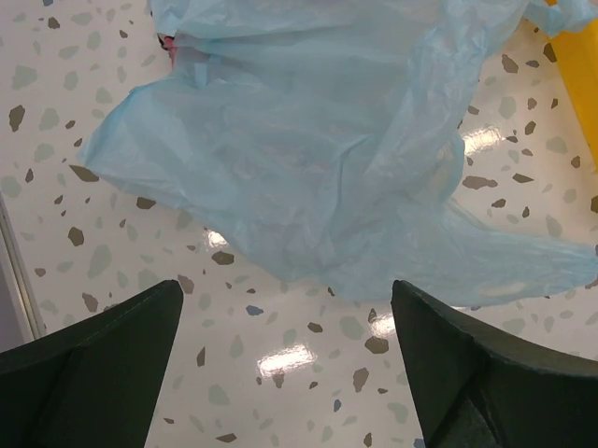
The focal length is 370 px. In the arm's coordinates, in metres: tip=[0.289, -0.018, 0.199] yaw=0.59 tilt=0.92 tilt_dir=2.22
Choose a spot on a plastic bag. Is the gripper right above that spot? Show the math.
Plastic bag: pixel (318, 159)
Spot straight below the gripper: (301, 275)
Offset right in the picture ≈ 0.011 m
Offset up in the picture ≈ 0.077 m
Picture right, in the arm's axes = (cos(yaw), sin(yaw)) = (cos(0.59), sin(0.59)) = (0.831, 0.556)
Picture up, in the arm's axes = (-sin(yaw), cos(yaw)) = (-0.556, 0.831)
Move = offset right × picture right + offset up × picture up = 0.011 × (0.831, 0.556) + 0.077 × (-0.556, 0.831) = (-0.034, 0.070) m
New position = tip + move = (0.289, -0.018) + (-0.034, 0.070) = (0.255, 0.052) m
Distance to move = √((-0.034)² + 0.070²) = 0.078 m
Lined up (within 0.02 m)? 0.078 ≥ 0.02, so no
